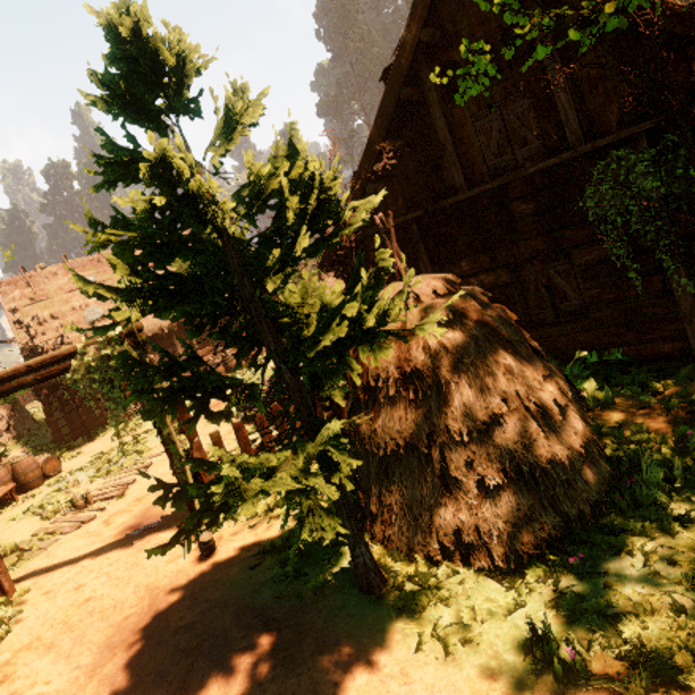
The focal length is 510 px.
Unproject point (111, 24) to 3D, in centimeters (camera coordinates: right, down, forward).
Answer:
(-200, -273, 395)

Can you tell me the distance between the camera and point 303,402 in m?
5.25

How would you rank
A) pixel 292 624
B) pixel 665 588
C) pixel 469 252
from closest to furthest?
1. pixel 665 588
2. pixel 292 624
3. pixel 469 252

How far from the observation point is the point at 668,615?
15.2ft

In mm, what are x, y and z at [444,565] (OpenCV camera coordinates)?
(1024, 2364, 5833)

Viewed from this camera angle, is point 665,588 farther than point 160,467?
No

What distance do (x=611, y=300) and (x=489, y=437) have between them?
465cm

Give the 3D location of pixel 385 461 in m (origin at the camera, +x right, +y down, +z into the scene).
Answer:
(0.43, 1.37, 6.35)

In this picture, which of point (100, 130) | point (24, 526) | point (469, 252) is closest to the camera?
point (100, 130)

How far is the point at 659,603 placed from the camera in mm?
4847

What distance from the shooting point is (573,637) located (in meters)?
4.61

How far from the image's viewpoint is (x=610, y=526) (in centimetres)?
588

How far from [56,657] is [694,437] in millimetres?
8503

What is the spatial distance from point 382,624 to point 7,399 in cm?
1784

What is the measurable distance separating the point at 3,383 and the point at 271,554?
517 centimetres

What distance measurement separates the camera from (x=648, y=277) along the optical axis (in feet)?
27.9

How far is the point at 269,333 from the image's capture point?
5.03 meters

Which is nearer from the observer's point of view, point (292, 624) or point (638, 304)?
point (292, 624)

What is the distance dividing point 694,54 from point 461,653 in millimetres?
8436

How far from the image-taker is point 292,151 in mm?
4516

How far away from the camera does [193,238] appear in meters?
4.60

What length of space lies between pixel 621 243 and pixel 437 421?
198 inches

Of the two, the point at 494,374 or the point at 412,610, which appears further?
the point at 494,374
